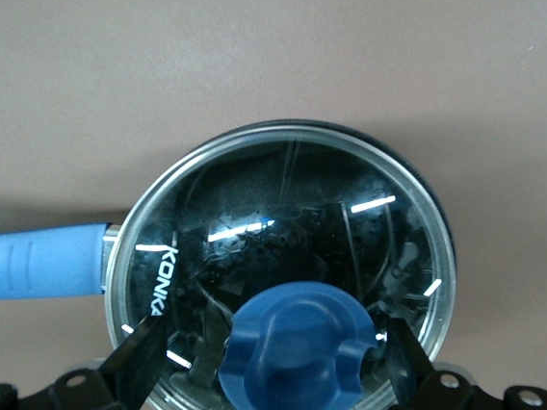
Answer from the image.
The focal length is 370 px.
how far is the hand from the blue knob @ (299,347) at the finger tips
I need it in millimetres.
26
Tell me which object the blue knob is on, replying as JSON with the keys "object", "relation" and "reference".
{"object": "blue knob", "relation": "on", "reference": "clear lid"}
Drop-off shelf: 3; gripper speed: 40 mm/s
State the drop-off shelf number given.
Shelf 3
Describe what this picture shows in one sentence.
A round pan or pot with a blue handle and a clear lid topped by a blue knob sits on a plain beige surface, with black gripper fingers reaching in from the bottom edge.
